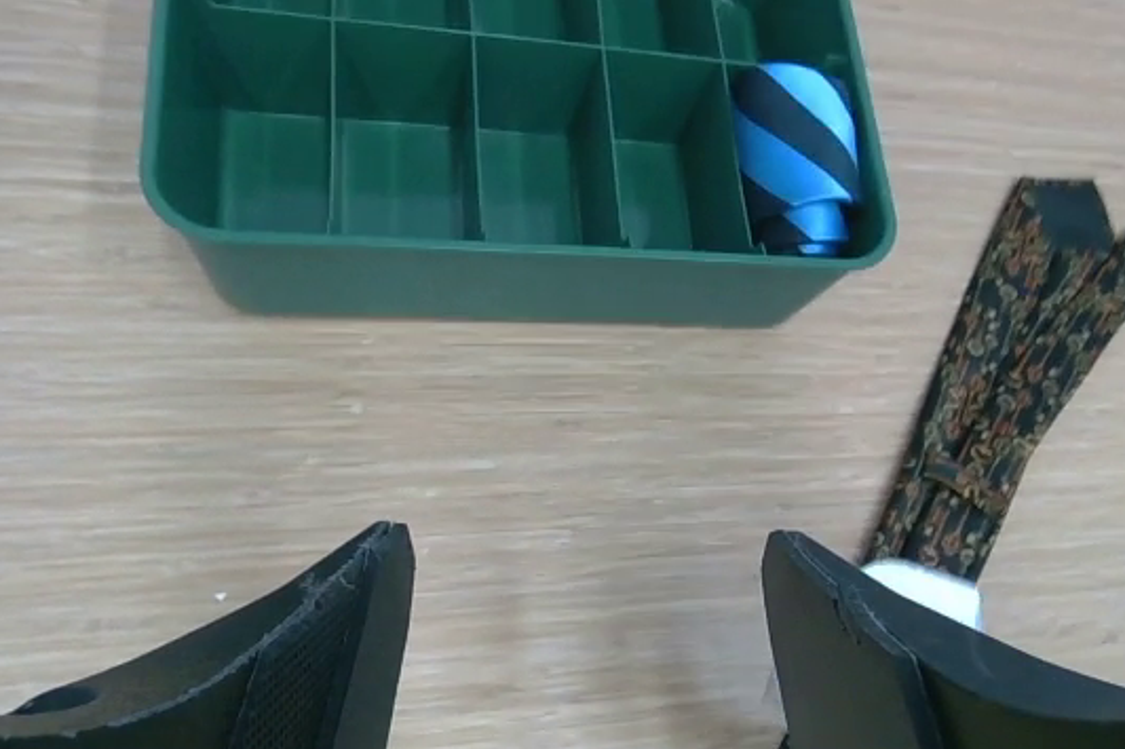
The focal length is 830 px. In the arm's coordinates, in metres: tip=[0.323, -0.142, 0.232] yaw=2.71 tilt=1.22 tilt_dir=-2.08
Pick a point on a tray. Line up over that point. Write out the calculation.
Tray: pixel (399, 129)
Where the gripper would land: (476, 661)
Error right in the picture ≈ -0.051 m
Error up in the picture ≈ 0.257 m
Picture right, in the arm's axes = (cos(yaw), sin(yaw)) = (cos(2.71), sin(2.71)) = (-0.908, 0.418)
Picture up, in the arm's axes = (-sin(yaw), cos(yaw)) = (-0.418, -0.908)
Move = error right × picture right + error up × picture up = -0.051 × (-0.908, 0.418) + 0.257 × (-0.418, -0.908) = (-0.061, -0.255) m
Goal = tip + move = (0.323, -0.142) + (-0.061, -0.255) = (0.262, -0.397) m
Distance to move = √((-0.061)² + (-0.255)²) = 0.262 m
Lined up before moving (within 0.02 m)? 0.262 ≥ 0.02, so no
